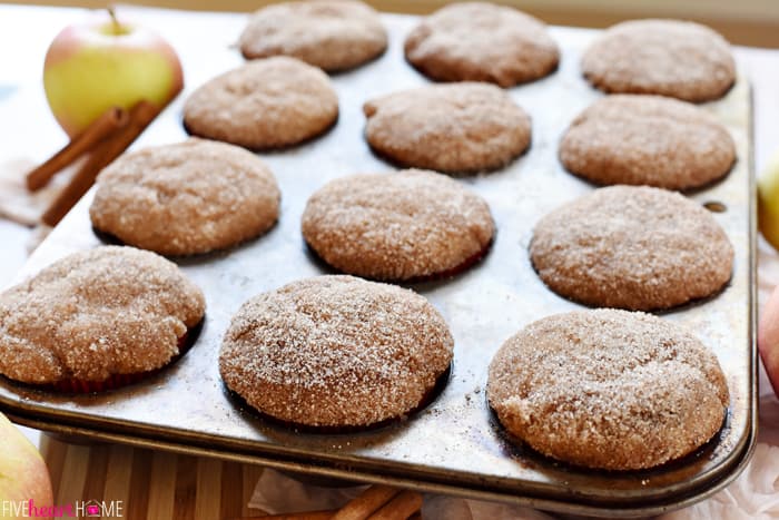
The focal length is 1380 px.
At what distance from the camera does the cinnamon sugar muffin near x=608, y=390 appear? 46.7 cm
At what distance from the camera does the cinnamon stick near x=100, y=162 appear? 62.7 cm
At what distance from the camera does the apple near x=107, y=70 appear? 63.7 cm
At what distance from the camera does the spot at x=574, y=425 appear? 46.1 cm
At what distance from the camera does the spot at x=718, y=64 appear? 65.4 cm
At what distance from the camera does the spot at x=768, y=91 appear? 72.7 cm
